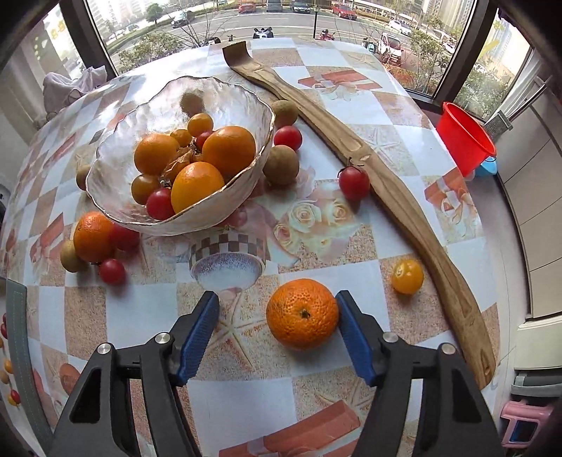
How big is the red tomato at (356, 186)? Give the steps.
Physical size ≈ 2.3 cm
Opposite edges: (345, 167), (363, 198)
Size in the image = sqrt((363 - 345)^2 + (198 - 167)^2) = 36 px
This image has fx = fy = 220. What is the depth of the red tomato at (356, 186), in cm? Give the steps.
Depth = focal length * physical size / size in the image = 220 * 2.3 / 36 = 14.1 cm
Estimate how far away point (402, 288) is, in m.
0.114
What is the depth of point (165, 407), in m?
0.042
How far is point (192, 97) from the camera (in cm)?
14.3
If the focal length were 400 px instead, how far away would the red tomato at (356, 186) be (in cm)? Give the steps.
Depth = focal length * physical size / size in the image = 400 * 2.3 / 36 = 25.6 cm
